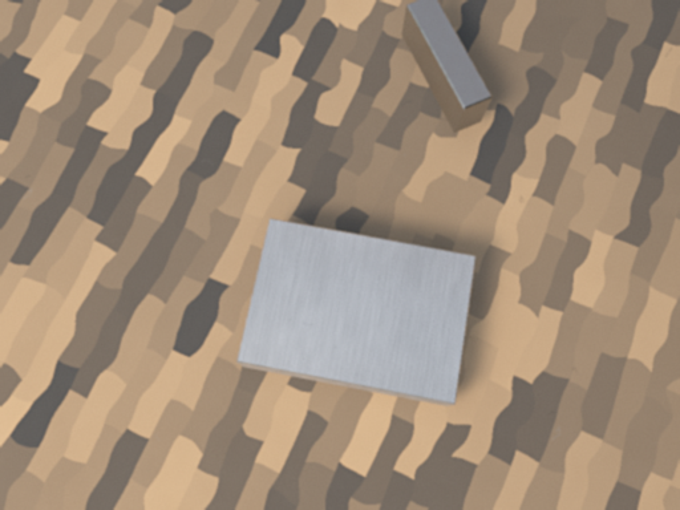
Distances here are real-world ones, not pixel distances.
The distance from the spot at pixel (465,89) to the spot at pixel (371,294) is 12.9 cm.
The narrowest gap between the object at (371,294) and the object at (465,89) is 8.2 cm.
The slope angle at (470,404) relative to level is 0°.
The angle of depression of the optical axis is 75°.
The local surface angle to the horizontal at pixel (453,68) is 1°.
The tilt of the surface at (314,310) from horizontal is 0°.
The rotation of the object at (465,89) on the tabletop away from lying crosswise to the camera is 66°.
